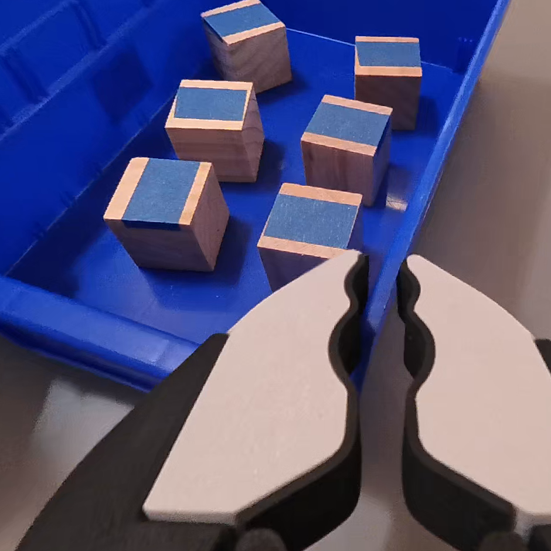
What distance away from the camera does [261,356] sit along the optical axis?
0.092m

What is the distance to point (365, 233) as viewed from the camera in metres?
0.252

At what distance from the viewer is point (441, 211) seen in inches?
10.25

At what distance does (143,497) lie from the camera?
0.231 feet

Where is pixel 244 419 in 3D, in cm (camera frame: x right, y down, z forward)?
(-0.4, 2.3, 8.0)

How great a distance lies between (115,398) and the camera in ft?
0.741

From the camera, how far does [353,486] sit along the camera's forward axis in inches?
2.89

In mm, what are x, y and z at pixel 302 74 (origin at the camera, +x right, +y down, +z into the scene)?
(21, -139, 332)

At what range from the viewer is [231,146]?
0.261 m

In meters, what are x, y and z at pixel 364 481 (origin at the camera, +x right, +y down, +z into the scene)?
(0.037, 0.084, 0.187)

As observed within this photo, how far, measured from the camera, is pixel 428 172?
147 mm

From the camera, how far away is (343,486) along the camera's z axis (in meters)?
0.071
